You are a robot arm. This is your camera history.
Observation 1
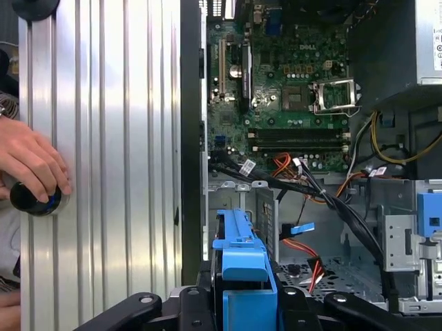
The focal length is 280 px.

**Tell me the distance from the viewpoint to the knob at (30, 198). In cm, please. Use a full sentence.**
The camera is separated from the knob at (30, 198) by 39.6 cm.

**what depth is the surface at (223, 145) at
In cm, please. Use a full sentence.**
The camera's distance to the surface at (223, 145) comes out to 42.9 cm.

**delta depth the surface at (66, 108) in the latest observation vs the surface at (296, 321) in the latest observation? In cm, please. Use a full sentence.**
The additional distance from the camera to the surface at (66, 108) in the latest observation, beyond the surface at (296, 321) in the latest observation, is 35.9 cm.

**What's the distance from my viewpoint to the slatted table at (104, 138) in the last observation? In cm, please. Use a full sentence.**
The camera's distance to the slatted table at (104, 138) in the last observation comes out to 45.1 cm.

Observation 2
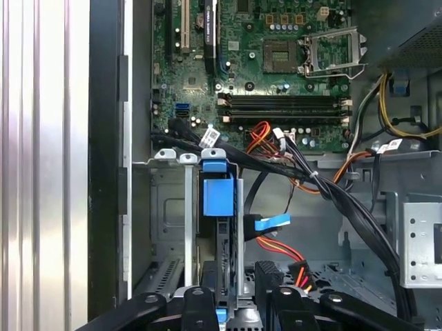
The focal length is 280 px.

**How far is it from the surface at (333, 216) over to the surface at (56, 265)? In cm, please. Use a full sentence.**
The 3D distance between the surface at (333, 216) and the surface at (56, 265) comes to 36.4 cm.

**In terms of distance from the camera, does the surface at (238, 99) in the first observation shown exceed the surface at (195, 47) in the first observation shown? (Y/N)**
Y.

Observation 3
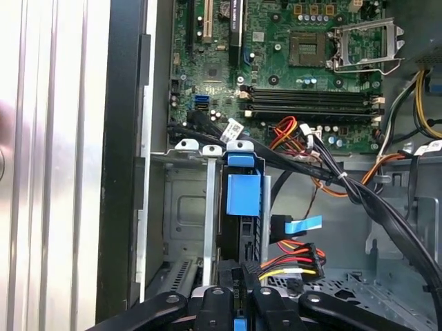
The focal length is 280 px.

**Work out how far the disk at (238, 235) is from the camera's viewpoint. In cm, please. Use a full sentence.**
The disk at (238, 235) appears at a camera distance of 18.0 cm.

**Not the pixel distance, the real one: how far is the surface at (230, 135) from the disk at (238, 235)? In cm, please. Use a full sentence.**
The straight-line distance between the surface at (230, 135) and the disk at (238, 235) is 9.8 cm.

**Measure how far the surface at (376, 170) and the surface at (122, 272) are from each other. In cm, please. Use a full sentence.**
The 3D distance between the surface at (376, 170) and the surface at (122, 272) comes to 26.8 cm.

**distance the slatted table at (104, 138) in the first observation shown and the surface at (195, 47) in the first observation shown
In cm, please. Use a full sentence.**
Measured in 3D, the distance from the slatted table at (104, 138) in the first observation shown to the surface at (195, 47) in the first observation shown is 25.1 cm.

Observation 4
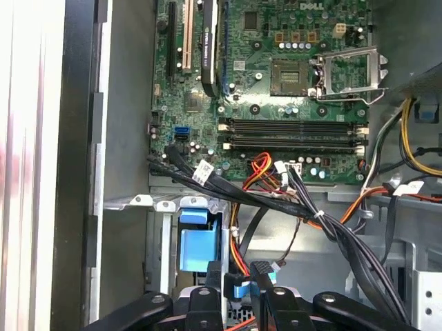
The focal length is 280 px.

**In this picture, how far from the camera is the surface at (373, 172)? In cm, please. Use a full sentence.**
The camera's distance to the surface at (373, 172) comes out to 29.4 cm.

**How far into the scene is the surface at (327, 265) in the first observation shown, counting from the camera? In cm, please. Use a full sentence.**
The depth at the surface at (327, 265) in the first observation shown is 43.4 cm.

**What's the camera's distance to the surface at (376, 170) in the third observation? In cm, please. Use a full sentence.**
Seen from the camera, the surface at (376, 170) in the third observation lies at a depth of 29.3 cm.

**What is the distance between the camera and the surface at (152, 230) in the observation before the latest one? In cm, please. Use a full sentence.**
The distance from the camera to the surface at (152, 230) in the observation before the latest one is 27.1 cm.

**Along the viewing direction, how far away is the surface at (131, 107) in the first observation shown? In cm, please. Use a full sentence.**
From the look of it, the surface at (131, 107) in the first observation shown is 45.3 cm from the camera.

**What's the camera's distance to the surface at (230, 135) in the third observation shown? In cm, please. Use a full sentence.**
Along the camera's viewing axis, the surface at (230, 135) in the third observation shown is 24.5 cm out.

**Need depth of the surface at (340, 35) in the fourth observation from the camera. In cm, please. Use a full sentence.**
The camera is separated from the surface at (340, 35) in the fourth observation by 30.3 cm.

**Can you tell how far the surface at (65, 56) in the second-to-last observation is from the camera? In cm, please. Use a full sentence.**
Measured from the camera, the surface at (65, 56) in the second-to-last observation is 34.4 cm away.

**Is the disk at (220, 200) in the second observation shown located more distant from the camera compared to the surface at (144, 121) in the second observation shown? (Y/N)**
N.

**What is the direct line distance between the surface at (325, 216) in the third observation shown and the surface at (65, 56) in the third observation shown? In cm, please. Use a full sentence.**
Measured in 3D, the distance from the surface at (325, 216) in the third observation shown to the surface at (65, 56) in the third observation shown is 38.0 cm.

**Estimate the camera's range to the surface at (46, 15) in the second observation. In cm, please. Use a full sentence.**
The surface at (46, 15) in the second observation lies at roughly 35.6 cm from the camera.

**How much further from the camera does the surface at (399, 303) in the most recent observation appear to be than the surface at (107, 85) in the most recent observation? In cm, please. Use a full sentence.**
The distance from the camera to the surface at (399, 303) in the most recent observation minus the distance to the surface at (107, 85) in the most recent observation comes out to 2.6 cm.

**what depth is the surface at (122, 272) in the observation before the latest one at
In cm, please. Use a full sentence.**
The camera sees the surface at (122, 272) in the observation before the latest one at a depth of 16.0 cm.

